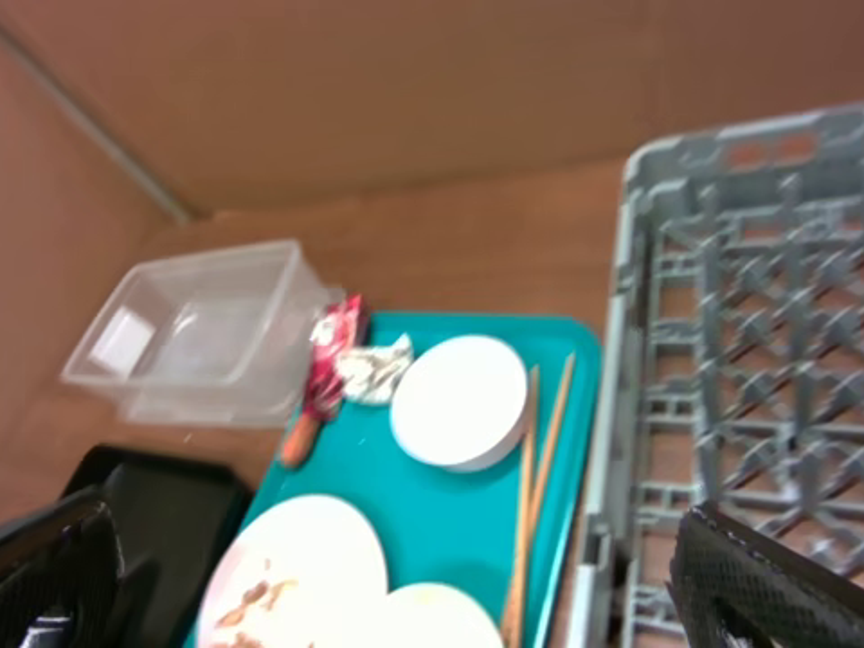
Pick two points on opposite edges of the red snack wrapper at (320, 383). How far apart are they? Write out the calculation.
Physical span ~ 18.9 cm
Edge pixels: (290, 467), (352, 296)
Span in the image = sqrt((352 - 290)**2 + (467 - 296)**2) = 182 px
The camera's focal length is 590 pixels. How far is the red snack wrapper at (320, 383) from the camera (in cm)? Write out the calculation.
Depth = focal length * physical span / span in the image = 590 * 18.9 / 182 = 61.3 cm
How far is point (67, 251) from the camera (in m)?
0.987
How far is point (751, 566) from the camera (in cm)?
7.5
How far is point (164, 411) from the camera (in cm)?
73.1
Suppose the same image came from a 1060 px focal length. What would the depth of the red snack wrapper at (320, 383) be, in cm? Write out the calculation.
Depth = focal length * physical span / span in the image = 1060 * 18.9 / 182 = 110.1 cm
